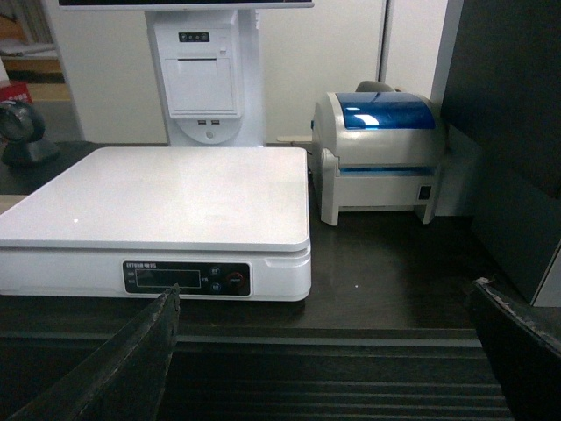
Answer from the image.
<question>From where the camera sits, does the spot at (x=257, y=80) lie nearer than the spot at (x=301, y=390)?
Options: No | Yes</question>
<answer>No</answer>
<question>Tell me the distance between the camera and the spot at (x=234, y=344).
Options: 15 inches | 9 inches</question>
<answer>15 inches</answer>
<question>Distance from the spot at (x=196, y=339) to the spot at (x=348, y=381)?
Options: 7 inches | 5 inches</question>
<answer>7 inches</answer>
